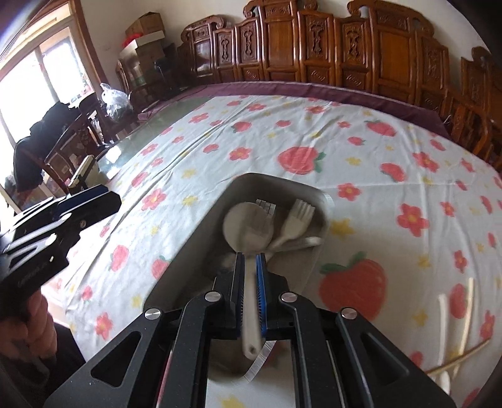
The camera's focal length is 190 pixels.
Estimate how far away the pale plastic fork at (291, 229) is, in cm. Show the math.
True size ≈ 2.7 cm
Edge pixels: (282, 224), (301, 235)
Size in pixels = √((301 − 282)² + (235 − 224)²) = 22 px
Distance = focal length × true size ÷ size in pixels = 190 × 2.7 ÷ 22 = 23.3 cm
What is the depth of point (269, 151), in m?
0.347
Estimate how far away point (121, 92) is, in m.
1.210
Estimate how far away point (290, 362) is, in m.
0.142
